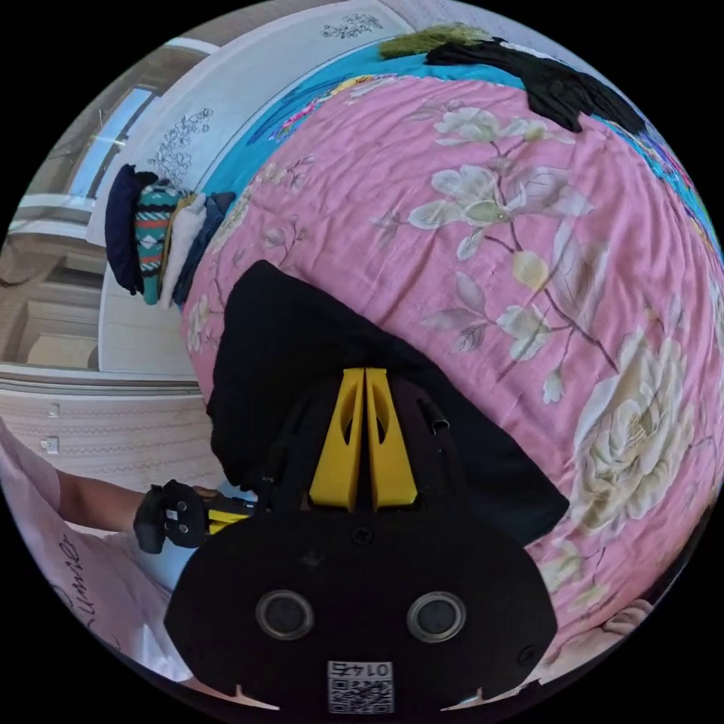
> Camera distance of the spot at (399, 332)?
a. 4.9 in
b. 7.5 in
b
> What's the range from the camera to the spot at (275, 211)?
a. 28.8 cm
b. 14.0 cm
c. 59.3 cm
a
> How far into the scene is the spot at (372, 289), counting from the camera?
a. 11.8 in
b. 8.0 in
b
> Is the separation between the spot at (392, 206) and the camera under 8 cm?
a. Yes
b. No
b
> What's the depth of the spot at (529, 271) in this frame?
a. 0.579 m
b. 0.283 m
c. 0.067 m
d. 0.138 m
d
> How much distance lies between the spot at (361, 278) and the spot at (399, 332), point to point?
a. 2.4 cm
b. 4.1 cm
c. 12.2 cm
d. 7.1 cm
d
